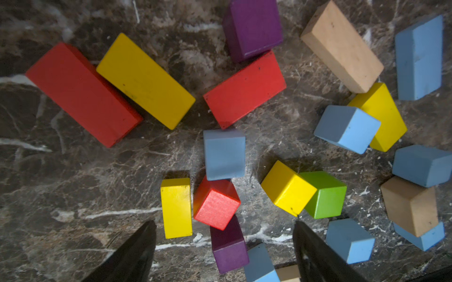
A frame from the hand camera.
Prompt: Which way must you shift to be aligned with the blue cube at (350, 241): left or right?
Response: right

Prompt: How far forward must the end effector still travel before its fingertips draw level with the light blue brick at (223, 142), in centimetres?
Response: 3.8 cm

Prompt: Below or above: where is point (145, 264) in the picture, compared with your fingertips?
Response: below

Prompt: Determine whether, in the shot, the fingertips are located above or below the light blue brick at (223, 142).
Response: below

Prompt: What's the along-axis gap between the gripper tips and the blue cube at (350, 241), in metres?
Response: 0.041 m

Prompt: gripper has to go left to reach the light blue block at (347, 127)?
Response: no

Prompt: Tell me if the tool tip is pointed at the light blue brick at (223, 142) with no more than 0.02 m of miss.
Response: no

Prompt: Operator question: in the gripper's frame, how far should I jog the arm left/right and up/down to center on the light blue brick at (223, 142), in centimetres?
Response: left 0.1 cm, then up 3.6 cm

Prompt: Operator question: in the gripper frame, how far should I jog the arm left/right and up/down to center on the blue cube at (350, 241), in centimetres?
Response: right 13.3 cm, then down 7.6 cm

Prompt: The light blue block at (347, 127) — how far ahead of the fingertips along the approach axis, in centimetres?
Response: 5.5 cm

